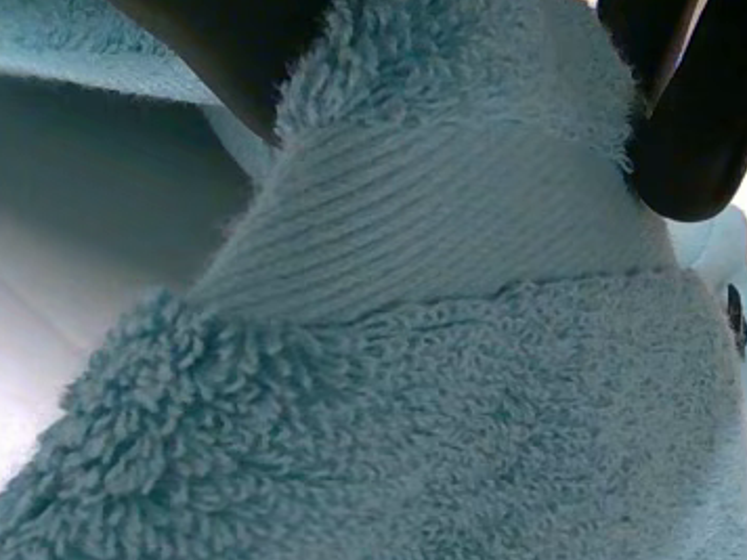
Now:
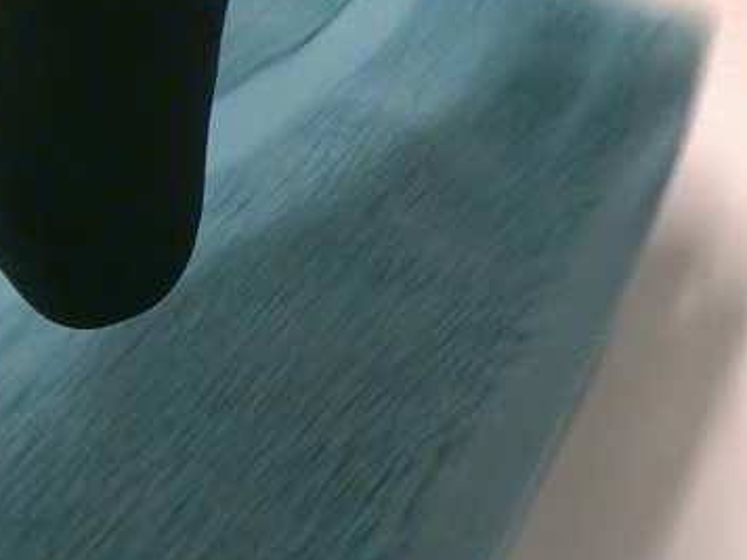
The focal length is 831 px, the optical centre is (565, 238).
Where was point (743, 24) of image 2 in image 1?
out of view
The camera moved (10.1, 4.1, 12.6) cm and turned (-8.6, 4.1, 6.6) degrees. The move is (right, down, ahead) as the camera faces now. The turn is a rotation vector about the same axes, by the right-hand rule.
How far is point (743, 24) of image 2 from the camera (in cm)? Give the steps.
In image 1: out of view, so can't triangulate
Depth by eye ~ 43.8 cm
